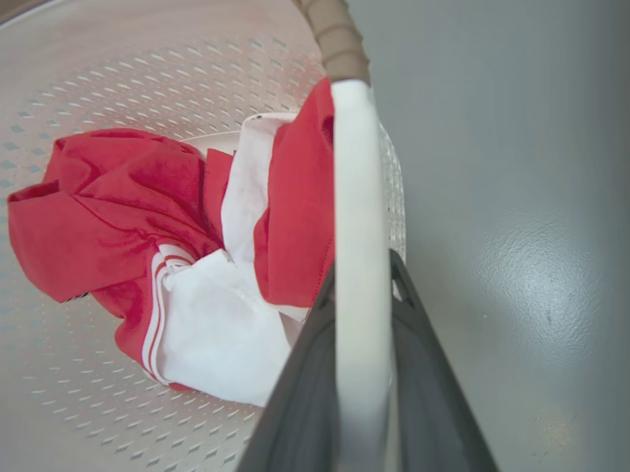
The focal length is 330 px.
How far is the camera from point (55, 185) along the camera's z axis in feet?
0.652

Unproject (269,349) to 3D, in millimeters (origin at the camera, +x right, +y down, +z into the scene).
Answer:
(-22, 57, 169)

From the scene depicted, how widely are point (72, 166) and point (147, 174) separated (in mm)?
44

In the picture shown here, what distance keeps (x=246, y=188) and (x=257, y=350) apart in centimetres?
8.3

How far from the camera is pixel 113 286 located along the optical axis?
19.4cm

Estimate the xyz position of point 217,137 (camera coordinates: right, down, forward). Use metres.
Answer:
(-0.063, -0.065, 0.226)

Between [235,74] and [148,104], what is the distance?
0.064 m

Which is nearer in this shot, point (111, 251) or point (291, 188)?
point (291, 188)

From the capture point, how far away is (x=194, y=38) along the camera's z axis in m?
0.165

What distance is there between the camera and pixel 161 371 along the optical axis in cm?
19.0

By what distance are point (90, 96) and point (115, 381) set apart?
0.176 m

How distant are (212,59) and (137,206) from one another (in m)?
0.087

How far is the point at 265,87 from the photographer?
0.609ft

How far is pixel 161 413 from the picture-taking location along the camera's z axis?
21.4 centimetres

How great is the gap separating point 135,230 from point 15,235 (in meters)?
0.072

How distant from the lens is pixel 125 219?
181 millimetres

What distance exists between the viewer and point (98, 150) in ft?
0.651

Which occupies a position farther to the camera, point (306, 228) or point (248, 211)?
point (248, 211)

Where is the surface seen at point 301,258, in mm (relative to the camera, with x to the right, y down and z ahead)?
(-5, 9, 137)

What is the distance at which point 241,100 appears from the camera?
0.198m
